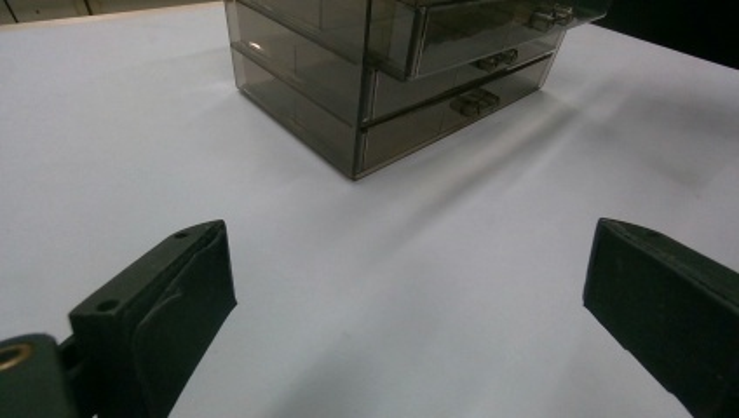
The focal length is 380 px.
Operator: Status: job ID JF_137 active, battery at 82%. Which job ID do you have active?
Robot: The active job ID is JF_137.
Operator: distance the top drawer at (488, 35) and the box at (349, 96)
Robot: 9.2 cm
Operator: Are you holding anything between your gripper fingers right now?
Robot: No, there is nothing between my gripper fingers.
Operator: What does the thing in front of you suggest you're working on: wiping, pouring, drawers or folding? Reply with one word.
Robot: Drawers
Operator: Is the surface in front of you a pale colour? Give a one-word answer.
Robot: Yes
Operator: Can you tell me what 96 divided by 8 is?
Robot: 96 divided by 8 is 12.
